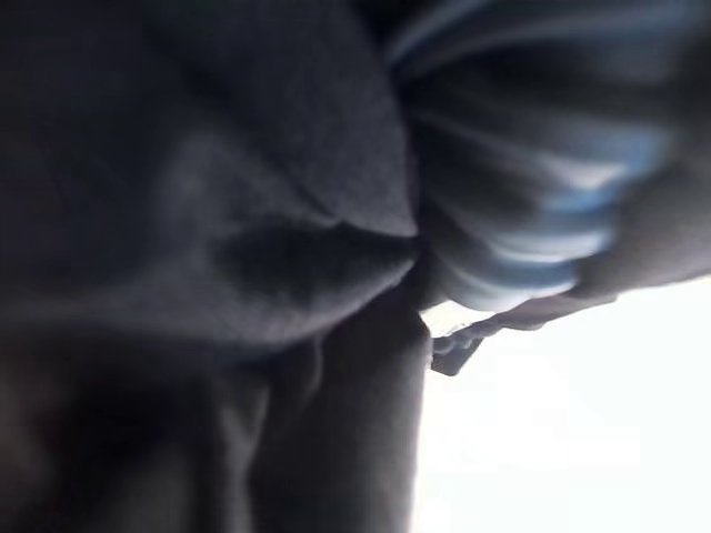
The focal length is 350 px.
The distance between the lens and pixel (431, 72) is 7.4 centimetres.
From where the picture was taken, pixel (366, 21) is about 6.4 centimetres away.
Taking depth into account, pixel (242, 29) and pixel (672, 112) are 8.4 centimetres apart.
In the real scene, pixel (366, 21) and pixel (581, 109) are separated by 4.9 centimetres, point to point.
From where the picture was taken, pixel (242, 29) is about 6.8 centimetres away.
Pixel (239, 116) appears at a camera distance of 7.9 centimetres.
